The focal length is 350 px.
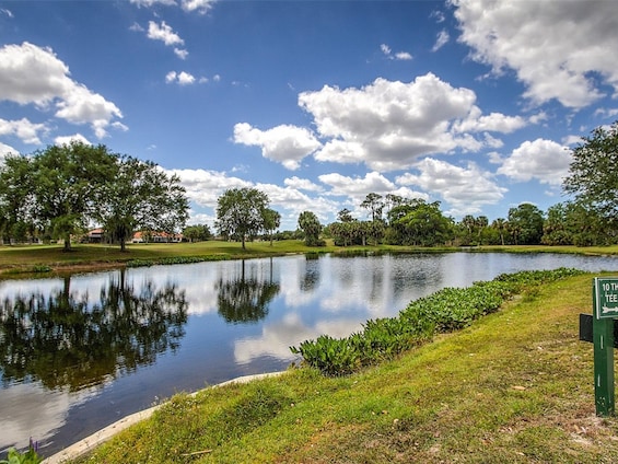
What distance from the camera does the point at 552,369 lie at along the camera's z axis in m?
6.29

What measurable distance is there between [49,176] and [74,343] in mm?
35108

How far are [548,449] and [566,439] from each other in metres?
0.35

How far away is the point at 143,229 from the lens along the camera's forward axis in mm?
52653

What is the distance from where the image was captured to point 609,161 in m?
21.7

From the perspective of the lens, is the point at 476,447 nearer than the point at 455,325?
Yes

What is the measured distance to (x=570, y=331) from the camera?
8636mm

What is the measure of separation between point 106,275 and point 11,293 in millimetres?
10695

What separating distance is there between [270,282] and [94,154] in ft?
108

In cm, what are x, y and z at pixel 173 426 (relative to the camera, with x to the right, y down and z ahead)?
(-241, 345, 611)

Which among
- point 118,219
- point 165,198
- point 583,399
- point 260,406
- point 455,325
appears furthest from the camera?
point 165,198

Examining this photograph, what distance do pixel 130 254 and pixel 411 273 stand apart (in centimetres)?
3799

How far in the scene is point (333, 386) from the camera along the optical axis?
24.5 feet

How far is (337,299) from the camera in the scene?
69.8 ft

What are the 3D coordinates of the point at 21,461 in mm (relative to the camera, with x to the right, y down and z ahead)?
(-3508, 2795, 4128)

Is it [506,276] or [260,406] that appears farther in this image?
[506,276]

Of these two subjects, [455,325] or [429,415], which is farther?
[455,325]

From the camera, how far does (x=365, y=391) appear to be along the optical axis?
259 inches

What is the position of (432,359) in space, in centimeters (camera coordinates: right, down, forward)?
(281, 291, 808)

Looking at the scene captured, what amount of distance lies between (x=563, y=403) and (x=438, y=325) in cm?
765

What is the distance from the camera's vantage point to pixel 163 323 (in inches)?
637

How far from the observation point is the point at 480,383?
5.99m

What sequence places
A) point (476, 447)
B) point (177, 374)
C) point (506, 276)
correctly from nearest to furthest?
1. point (476, 447)
2. point (177, 374)
3. point (506, 276)
